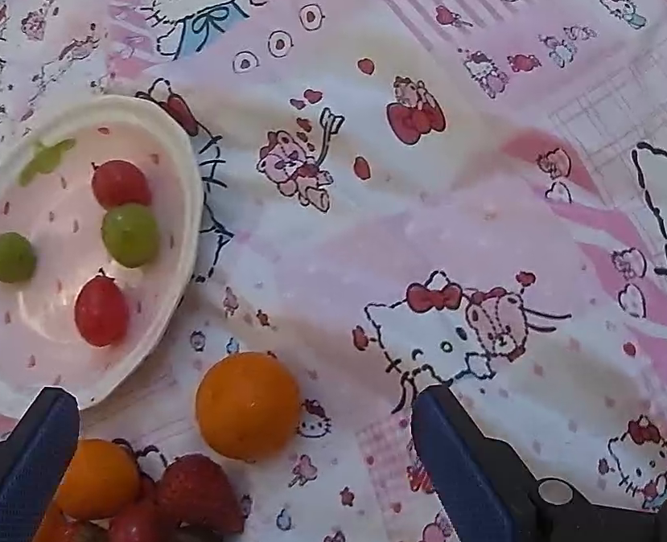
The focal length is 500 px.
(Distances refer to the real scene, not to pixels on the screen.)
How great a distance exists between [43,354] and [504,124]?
0.27 meters

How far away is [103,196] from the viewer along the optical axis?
9.78 inches

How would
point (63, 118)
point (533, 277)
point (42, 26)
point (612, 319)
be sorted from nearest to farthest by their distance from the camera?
point (612, 319) < point (533, 277) < point (63, 118) < point (42, 26)

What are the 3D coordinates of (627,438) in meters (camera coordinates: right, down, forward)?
(0.099, 0.054, 0.137)

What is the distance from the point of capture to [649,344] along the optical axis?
14.0cm

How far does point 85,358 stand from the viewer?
9.44 inches

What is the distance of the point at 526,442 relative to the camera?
0.15 m

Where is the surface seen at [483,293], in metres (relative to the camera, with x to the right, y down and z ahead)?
(0.057, 0.008, 0.181)

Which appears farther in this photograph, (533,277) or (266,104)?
(266,104)

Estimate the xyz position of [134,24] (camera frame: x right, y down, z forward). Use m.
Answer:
(-0.131, -0.171, 0.291)

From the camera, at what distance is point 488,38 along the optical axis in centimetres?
19.8

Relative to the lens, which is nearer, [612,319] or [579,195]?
[612,319]

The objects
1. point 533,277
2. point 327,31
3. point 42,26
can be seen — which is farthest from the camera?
point 42,26

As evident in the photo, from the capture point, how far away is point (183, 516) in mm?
177

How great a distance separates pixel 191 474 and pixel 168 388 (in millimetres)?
52

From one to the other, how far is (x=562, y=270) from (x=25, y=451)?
0.17 m

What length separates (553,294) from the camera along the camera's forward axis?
0.540 ft

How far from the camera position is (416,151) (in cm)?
20.9

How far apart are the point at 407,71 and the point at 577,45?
3.17 inches

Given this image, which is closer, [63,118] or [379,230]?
[379,230]

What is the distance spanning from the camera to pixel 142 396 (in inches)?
8.73

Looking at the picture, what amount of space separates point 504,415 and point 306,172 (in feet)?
0.45

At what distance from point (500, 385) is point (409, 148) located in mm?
106
